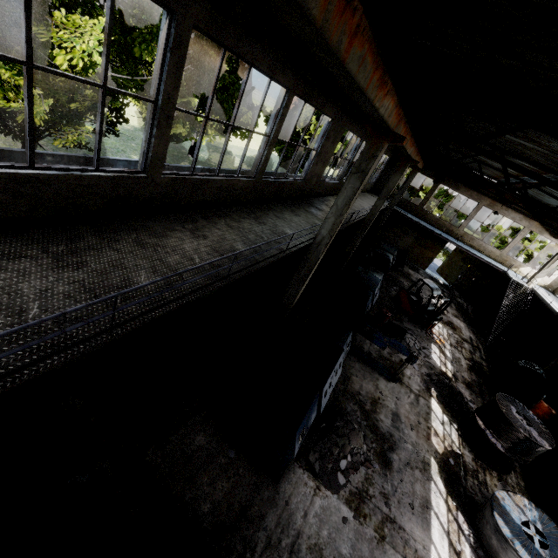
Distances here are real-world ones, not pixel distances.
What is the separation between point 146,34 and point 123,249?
7.49 metres

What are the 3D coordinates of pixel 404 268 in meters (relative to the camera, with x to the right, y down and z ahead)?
(11.69, -0.94, 26.06)

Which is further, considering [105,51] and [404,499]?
[404,499]

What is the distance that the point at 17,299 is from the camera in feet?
11.0

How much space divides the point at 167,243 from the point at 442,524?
10.3m

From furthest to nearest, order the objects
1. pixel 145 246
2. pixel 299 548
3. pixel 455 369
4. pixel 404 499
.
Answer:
pixel 455 369
pixel 404 499
pixel 299 548
pixel 145 246

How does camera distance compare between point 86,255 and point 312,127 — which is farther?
point 312,127

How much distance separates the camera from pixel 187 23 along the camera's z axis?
14.8ft

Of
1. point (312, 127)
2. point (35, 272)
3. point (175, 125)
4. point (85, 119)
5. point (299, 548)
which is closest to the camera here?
point (35, 272)

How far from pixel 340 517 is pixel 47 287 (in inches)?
310

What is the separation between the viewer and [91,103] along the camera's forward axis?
9289mm

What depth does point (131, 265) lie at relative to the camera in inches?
183

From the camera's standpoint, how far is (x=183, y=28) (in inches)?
177

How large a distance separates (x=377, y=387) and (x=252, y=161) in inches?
1390

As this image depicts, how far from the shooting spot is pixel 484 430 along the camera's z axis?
1027cm

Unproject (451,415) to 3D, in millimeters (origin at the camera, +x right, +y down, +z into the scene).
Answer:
(7175, 5685, 11625)

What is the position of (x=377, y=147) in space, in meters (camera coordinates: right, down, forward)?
(2.66, -3.53, 7.50)

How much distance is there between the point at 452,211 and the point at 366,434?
47665mm

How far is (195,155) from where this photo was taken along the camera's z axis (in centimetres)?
642

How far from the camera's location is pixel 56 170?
168 inches

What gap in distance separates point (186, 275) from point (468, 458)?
11.9 meters

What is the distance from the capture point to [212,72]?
55.3 feet

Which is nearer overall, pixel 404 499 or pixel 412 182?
pixel 404 499
